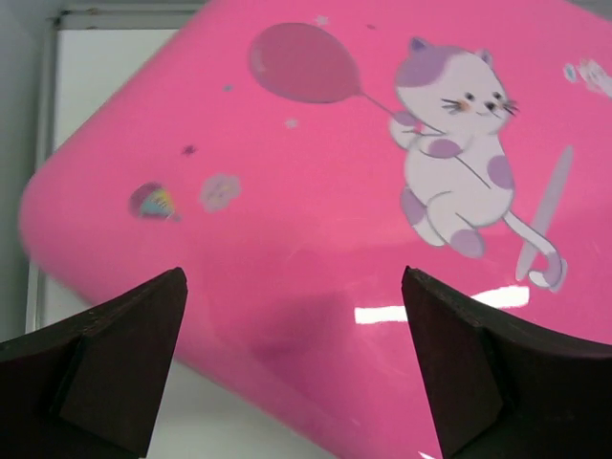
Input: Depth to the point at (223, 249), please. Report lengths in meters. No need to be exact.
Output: Around 0.20m
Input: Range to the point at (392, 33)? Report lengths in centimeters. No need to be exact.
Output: Around 25cm
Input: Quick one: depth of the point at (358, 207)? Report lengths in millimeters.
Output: Around 215mm
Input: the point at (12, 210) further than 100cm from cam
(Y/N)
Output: N
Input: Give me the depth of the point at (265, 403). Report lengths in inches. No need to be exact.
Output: Around 7in
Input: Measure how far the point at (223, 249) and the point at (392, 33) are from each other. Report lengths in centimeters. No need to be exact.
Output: Around 19cm
